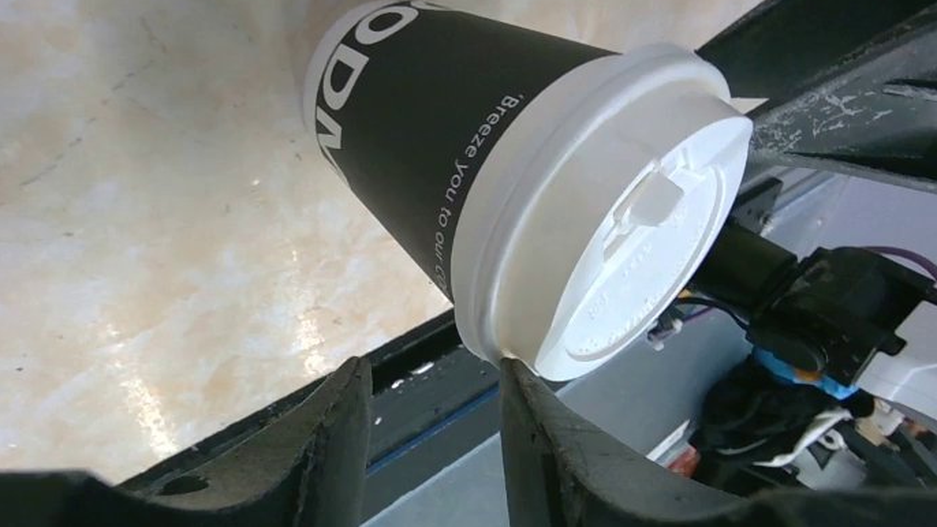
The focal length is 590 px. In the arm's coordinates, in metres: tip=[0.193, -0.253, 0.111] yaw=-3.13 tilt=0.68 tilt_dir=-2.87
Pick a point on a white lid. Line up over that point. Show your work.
White lid: pixel (609, 231)
Spot straight below the gripper: (258, 203)
Offset right in the picture ≈ 0.027 m
Offset up in the picture ≈ 0.044 m (measured parallel to the ground, though from here the point appears below the landing spot)
Picture right, in the arm's axes = (cos(yaw), sin(yaw)) = (cos(-3.13), sin(-3.13)) = (-1.000, -0.012)
Picture up, in the arm's axes = (-sin(yaw), cos(yaw)) = (0.012, -1.000)
Move = offset right * picture right + offset up * picture up = 0.027 * (-1.000, -0.012) + 0.044 * (0.012, -1.000) = (-0.026, -0.044) m
New position = tip + move = (0.193, -0.253) + (-0.026, -0.044) = (0.167, -0.297) m
Length of the move = sqrt((-0.026)^2 + (-0.044)^2) = 0.051 m
Already lined up (within 0.02 m)? 0.051 >= 0.02, so no
